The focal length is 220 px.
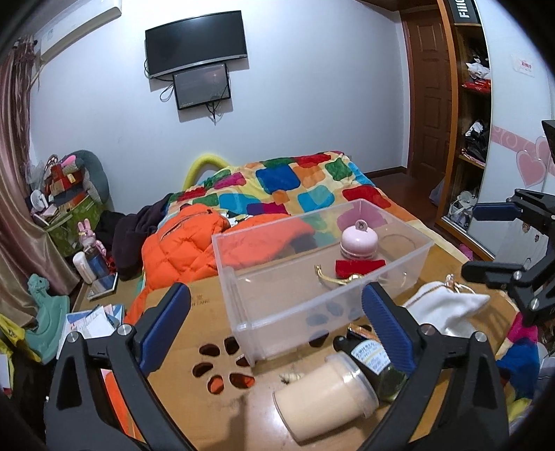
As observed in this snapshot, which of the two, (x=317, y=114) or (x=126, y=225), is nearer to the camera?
(x=126, y=225)

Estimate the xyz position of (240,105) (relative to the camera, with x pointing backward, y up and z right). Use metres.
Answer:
(-1.451, 0.919, -0.283)

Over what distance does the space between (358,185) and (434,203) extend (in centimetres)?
136.0

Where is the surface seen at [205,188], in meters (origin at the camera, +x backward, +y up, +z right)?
(-0.951, 0.170, -0.336)

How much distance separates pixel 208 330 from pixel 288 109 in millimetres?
1725

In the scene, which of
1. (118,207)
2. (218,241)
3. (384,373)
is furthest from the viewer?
(118,207)

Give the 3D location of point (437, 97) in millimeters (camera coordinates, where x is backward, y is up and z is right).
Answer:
(-1362, 1237, 1558)

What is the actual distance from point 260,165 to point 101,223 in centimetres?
92.4

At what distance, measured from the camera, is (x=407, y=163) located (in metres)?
2.15

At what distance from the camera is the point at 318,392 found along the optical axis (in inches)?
4.54

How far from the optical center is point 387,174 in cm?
223.3

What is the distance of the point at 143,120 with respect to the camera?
4.098 feet

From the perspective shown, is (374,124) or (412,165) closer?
(374,124)

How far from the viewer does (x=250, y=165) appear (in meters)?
0.96

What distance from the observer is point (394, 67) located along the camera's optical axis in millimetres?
1562

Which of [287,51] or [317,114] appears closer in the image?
[287,51]

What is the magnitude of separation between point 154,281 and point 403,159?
2.69 metres

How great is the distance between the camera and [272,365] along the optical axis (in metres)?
0.19

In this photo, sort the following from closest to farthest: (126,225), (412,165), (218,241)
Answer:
(218,241), (126,225), (412,165)

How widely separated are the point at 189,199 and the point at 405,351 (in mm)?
923

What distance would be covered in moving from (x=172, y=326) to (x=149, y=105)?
1726 millimetres

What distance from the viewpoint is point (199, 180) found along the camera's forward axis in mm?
1639

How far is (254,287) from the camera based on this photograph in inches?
11.66
